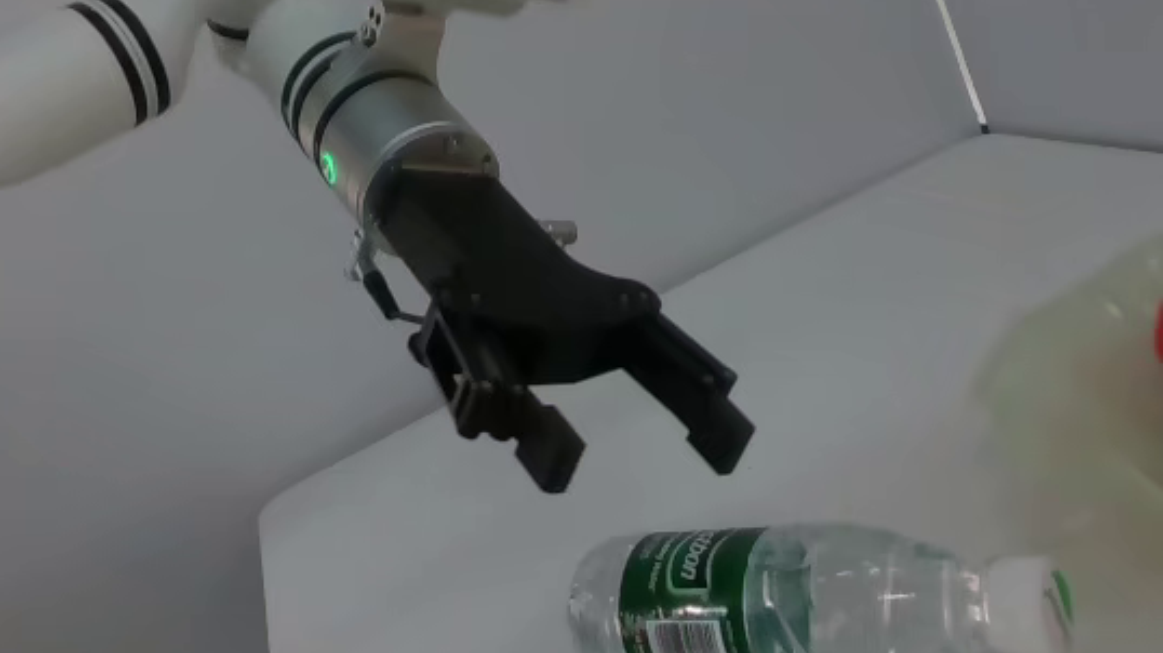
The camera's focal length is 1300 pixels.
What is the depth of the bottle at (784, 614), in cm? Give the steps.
Physical size ≈ 18.0 cm
Edges: (569, 614), (1071, 614)
Size in pixels = 1071 - 569 = 502 px
Depth = focal length · physical size / size in pixels = 1300 · 18.0 / 502 = 46.6 cm
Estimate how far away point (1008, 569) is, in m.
0.425
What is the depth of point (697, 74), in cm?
95.1
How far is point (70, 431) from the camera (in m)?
0.916
